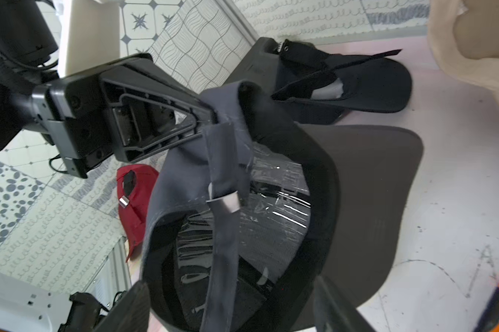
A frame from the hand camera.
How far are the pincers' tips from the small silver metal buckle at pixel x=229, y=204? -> About 6.4 centimeters.
